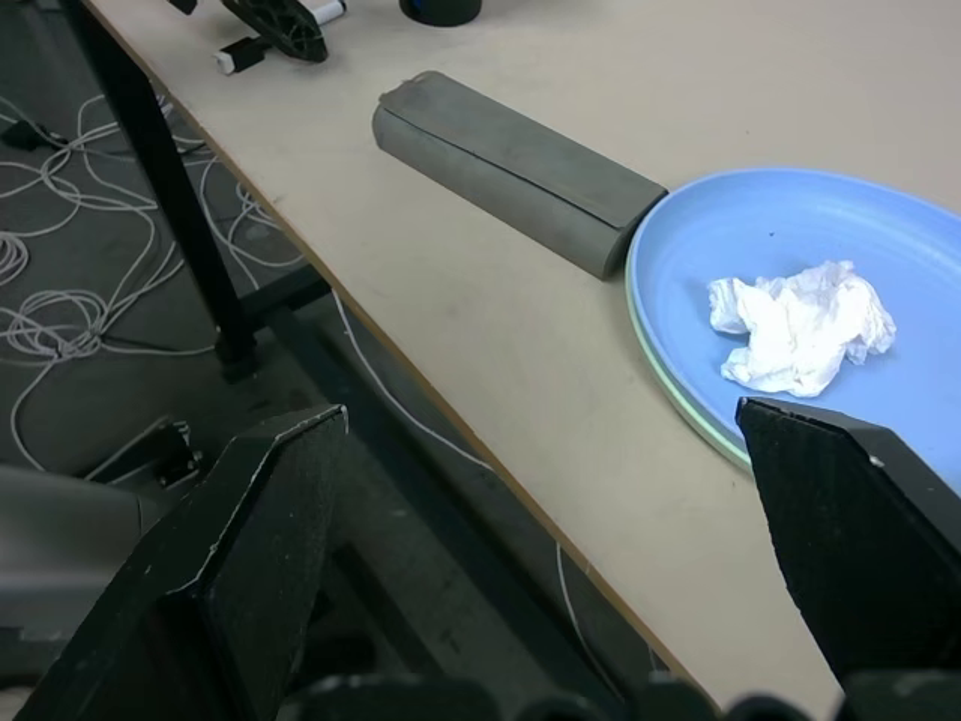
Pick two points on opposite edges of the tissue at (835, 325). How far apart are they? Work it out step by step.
Actual span: about 5.8 cm
Opposite edges: (747, 340), (891, 317)
Span in the image = sqrt((891 - 747)^2 + (340 - 317)^2) = 146 px
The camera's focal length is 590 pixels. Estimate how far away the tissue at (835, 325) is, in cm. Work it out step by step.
Depth = focal length * actual span / span in the image = 590 * 5.8 / 146 = 23.4 cm
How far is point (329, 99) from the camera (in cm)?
34.5
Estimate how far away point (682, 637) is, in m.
0.192
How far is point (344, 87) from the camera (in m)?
0.352
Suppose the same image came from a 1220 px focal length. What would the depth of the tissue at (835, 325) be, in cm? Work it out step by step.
Depth = focal length * actual span / span in the image = 1220 * 5.8 / 146 = 48.5 cm
